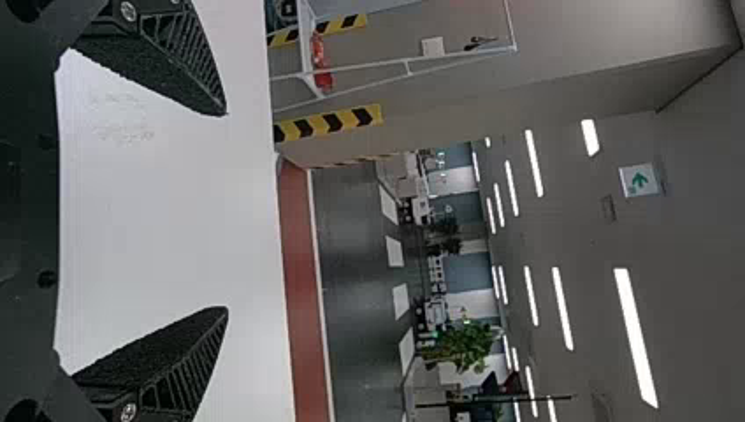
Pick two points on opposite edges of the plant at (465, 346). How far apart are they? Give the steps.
Actual span ~ 98.2 cm
Edge pixels: (440, 339), (487, 353)
Span in pixels = sqrt((487 - 440)**2 + (353 - 339)**2) = 49 px
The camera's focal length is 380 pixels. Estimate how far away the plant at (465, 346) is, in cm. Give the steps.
Distance = focal length * actual span / span in pixels = 380 * 98.2 / 49 = 761.6 cm
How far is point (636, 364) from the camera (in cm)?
364.2
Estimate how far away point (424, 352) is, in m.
8.042
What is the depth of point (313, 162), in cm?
300.1
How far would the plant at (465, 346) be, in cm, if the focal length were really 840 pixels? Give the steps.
Distance = focal length * actual span / span in pixels = 840 * 98.2 / 49 = 1683.4 cm
